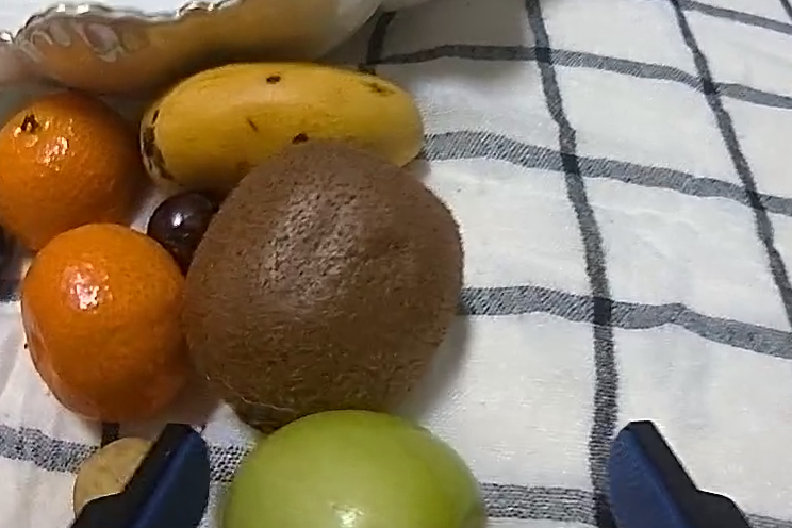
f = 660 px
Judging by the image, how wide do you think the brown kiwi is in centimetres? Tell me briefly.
Best guess: 5.4cm.
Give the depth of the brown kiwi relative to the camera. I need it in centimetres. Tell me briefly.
Somewhere near 12.2cm.
